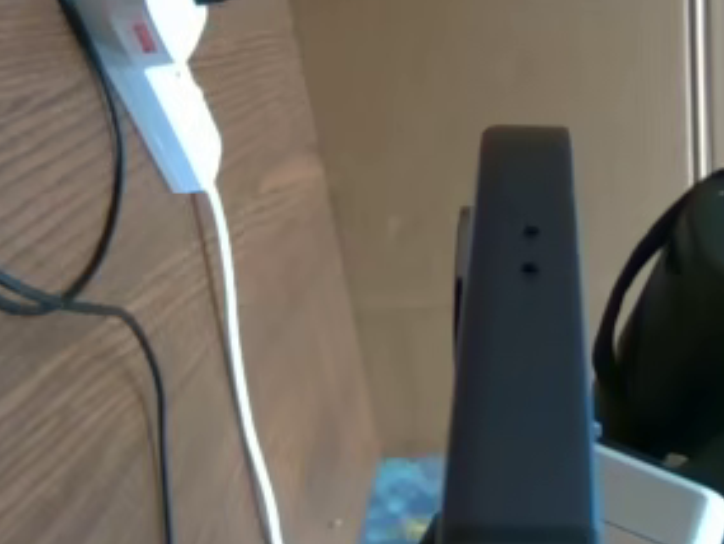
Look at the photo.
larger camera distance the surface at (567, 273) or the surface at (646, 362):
surface at (646, 362)
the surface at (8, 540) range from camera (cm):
37.0
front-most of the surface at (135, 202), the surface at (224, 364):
surface at (135, 202)
